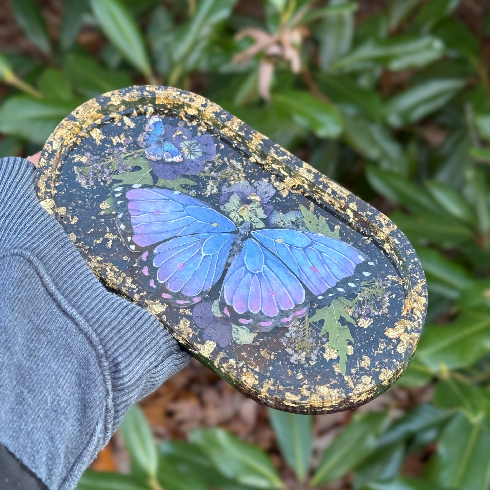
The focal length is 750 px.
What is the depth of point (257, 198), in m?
0.322
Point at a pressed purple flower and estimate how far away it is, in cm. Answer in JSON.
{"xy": [188, 152], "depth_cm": 33.0}
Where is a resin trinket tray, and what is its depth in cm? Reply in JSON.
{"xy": [236, 248], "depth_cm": 31.0}
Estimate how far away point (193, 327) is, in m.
0.296
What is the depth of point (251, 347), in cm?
29.4
